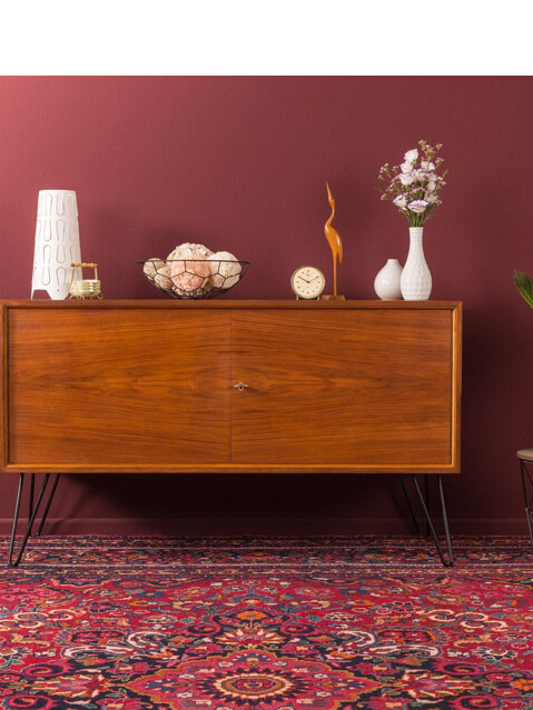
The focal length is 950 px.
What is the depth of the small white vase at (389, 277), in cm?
365.2
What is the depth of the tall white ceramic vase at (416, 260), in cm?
359.0
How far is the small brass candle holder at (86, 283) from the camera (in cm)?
352.3
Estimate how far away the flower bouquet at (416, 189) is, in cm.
360.0
